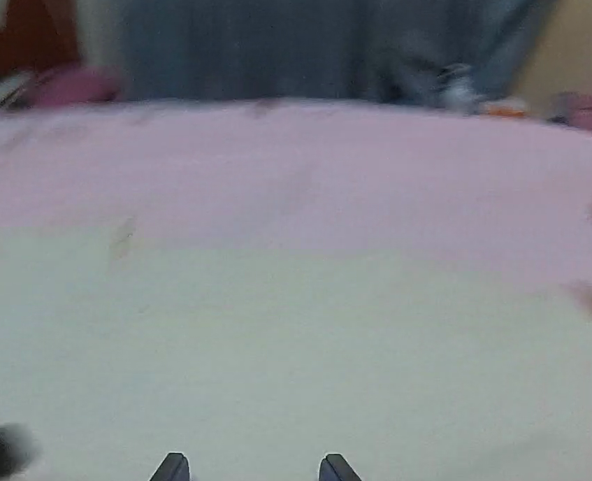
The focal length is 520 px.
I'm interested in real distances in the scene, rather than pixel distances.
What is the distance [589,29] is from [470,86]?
425 mm

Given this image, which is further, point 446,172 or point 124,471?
point 446,172

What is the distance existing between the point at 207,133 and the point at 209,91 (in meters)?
1.151

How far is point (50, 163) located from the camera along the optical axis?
1.396 feet

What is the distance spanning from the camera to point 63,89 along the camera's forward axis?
4.859 ft

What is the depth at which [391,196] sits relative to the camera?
356mm

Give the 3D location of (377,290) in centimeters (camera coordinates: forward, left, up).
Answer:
(28.2, -4.4, -2.7)

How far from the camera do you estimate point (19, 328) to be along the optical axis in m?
0.261

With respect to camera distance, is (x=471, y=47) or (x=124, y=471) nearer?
(x=124, y=471)

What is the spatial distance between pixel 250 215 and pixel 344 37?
1.186 meters

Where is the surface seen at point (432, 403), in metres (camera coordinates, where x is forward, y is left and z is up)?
(0.221, -0.063, -0.072)

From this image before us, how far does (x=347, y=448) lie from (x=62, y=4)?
66.84 inches

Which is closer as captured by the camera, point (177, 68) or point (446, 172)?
point (446, 172)

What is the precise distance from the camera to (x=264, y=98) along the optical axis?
60.14 inches

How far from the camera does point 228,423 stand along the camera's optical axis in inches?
8.33

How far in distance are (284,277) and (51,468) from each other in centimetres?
16.1

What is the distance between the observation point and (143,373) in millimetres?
237

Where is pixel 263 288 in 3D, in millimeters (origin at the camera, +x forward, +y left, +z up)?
(284, 18, -26)

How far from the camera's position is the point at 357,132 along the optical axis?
0.439 m

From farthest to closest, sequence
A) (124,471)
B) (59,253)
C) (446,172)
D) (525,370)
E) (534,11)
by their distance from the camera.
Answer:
(534,11)
(446,172)
(59,253)
(525,370)
(124,471)

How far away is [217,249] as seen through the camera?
31.3 cm

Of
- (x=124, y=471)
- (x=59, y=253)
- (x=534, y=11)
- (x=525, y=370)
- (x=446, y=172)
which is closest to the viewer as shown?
(x=124, y=471)

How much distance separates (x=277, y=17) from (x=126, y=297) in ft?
4.236
